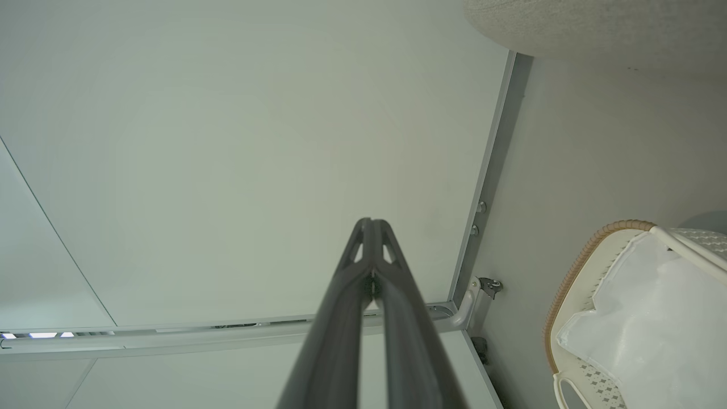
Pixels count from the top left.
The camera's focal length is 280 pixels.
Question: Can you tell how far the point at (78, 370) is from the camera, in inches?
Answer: 30.9

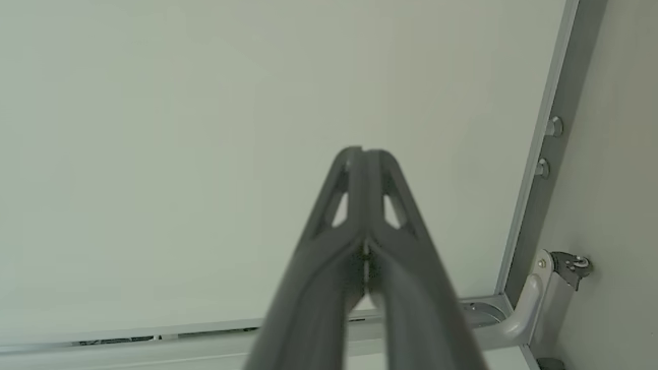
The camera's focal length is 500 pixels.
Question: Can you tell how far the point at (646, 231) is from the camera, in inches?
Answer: 27.0

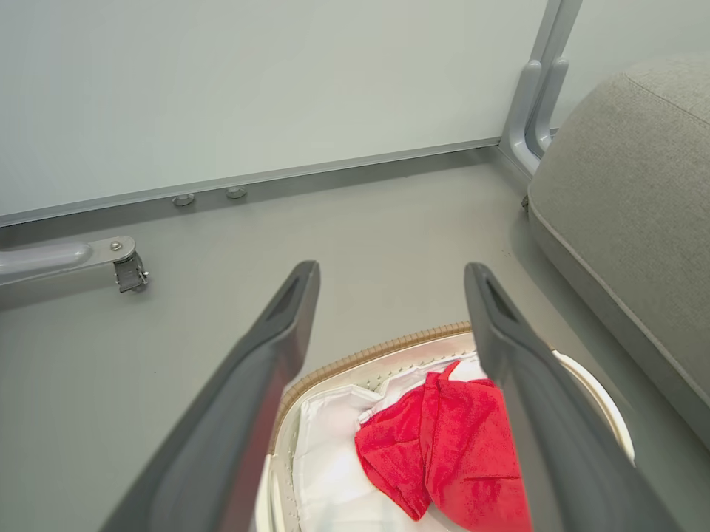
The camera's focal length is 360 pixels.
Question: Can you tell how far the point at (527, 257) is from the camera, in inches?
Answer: 24.6

